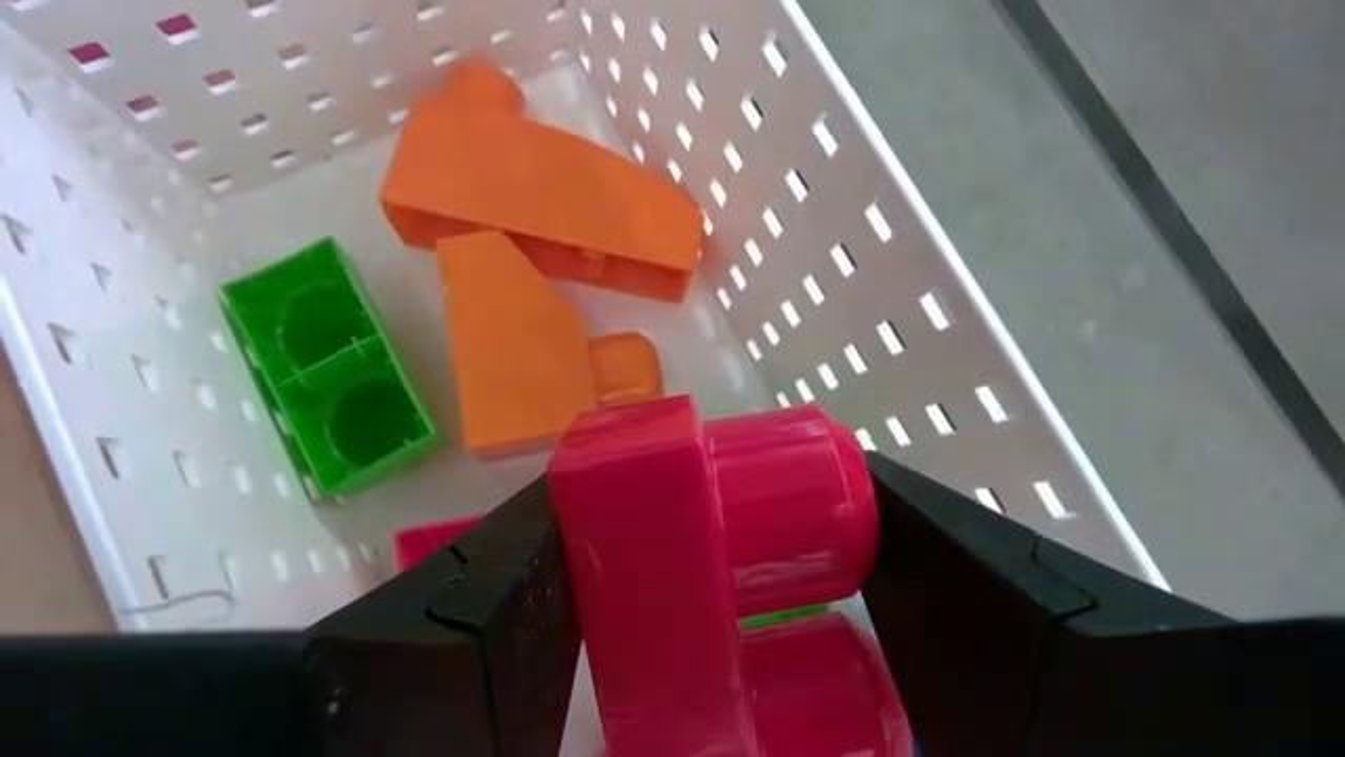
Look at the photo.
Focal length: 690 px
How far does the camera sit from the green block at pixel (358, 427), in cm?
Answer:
19.0 centimeters
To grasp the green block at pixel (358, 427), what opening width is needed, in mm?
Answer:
35 millimeters
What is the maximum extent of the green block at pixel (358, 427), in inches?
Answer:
2.6 inches
